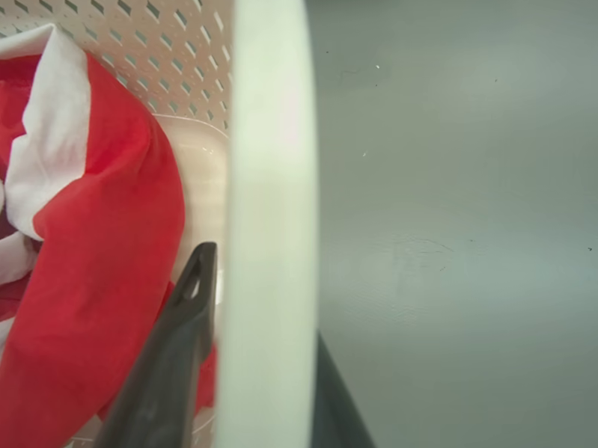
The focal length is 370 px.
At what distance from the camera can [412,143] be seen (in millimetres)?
206

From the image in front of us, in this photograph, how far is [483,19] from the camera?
0.219 meters

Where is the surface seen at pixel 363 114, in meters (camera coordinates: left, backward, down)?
(-0.034, -0.209, -0.060)

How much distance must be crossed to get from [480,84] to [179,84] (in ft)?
0.520

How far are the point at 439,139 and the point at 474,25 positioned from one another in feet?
0.229

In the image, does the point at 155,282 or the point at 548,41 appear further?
the point at 548,41

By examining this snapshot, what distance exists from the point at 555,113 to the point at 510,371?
132mm

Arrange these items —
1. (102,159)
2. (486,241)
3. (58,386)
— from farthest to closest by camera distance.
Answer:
1. (486,241)
2. (102,159)
3. (58,386)

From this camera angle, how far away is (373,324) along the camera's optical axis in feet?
0.616

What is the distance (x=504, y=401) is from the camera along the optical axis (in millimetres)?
176

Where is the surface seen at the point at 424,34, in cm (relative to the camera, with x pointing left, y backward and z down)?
(-6.9, -21.9, -10.6)

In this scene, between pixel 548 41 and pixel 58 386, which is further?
pixel 548 41

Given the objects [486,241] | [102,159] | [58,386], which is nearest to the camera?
[58,386]

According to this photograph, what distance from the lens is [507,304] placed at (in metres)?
0.187

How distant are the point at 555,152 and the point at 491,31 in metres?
0.075

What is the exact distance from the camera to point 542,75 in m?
0.211

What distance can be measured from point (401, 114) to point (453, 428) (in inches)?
6.25

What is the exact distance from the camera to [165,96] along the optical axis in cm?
18.6

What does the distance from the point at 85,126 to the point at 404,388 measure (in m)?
0.191

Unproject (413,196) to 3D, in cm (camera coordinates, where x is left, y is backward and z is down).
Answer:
(-5.8, -20.0, -1.4)

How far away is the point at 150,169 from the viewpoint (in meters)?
0.157

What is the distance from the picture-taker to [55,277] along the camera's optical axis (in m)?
0.121

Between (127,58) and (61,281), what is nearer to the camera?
(61,281)
